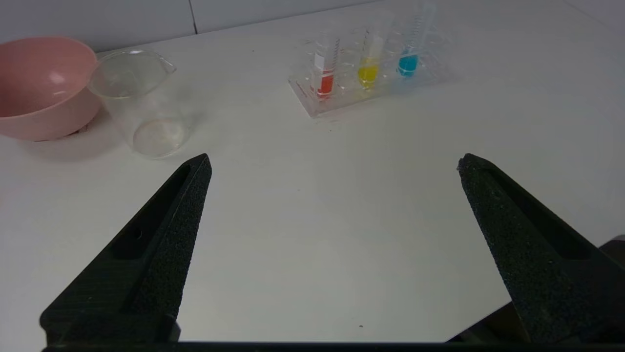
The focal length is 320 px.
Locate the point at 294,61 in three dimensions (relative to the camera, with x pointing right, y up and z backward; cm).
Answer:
(-2.4, 18.4, -52.0)

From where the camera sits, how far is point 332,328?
301 mm

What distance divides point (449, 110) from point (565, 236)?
44.8 centimetres

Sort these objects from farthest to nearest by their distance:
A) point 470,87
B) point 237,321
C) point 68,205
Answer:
point 470,87 > point 68,205 > point 237,321

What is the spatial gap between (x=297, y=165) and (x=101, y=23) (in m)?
0.382

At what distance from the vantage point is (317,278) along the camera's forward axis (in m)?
0.327

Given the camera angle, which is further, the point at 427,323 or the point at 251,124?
the point at 251,124

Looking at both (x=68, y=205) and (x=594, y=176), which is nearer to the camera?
(x=68, y=205)

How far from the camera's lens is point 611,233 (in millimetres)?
382

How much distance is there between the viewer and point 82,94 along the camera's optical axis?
1.177ft

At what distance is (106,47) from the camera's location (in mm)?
508

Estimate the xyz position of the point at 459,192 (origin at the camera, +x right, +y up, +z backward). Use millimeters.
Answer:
(192, -24, -400)

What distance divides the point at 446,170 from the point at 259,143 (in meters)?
0.252

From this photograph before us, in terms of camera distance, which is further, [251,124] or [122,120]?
[251,124]

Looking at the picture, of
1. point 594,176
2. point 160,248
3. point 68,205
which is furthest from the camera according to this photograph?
point 594,176

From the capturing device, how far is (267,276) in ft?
1.068

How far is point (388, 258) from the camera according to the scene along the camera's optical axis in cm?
34.5

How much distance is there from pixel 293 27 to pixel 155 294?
1.884ft

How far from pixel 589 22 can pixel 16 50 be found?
3.316 ft

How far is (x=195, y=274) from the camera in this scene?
1.057ft

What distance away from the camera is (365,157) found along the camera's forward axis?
42.2 centimetres

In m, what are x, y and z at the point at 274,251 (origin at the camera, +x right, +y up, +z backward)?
(-0.038, -0.084, -0.341)

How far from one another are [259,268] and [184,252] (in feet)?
0.814
